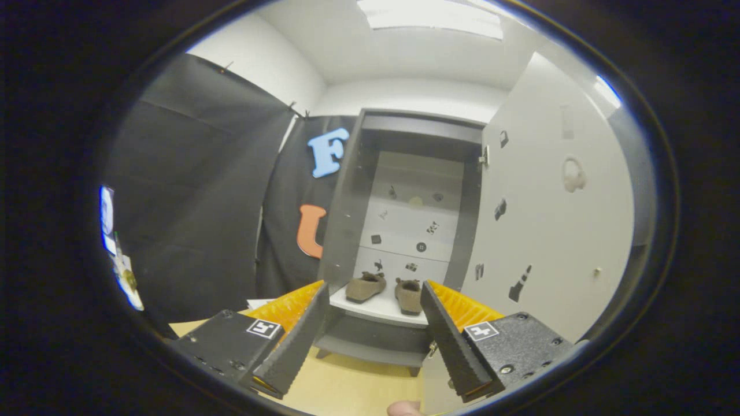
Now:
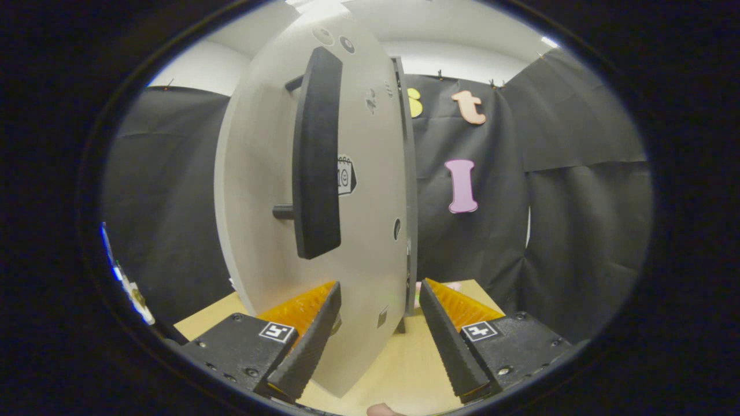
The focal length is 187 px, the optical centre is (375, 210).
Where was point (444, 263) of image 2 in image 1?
hidden
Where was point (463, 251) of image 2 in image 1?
hidden
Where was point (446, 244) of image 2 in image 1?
hidden
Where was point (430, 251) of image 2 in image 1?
hidden
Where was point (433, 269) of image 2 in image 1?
hidden
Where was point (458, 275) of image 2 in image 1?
hidden
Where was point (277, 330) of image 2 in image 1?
on the gripper
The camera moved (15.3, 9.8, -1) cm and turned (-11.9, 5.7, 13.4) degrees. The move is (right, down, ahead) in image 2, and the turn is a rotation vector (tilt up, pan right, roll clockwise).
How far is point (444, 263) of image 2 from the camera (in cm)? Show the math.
Match in image 1: hidden, so can't triangulate
Estimated depth ≈ 87.0 cm
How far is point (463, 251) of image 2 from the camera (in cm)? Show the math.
Match in image 1: hidden, so can't triangulate
Estimated depth ≈ 84.4 cm
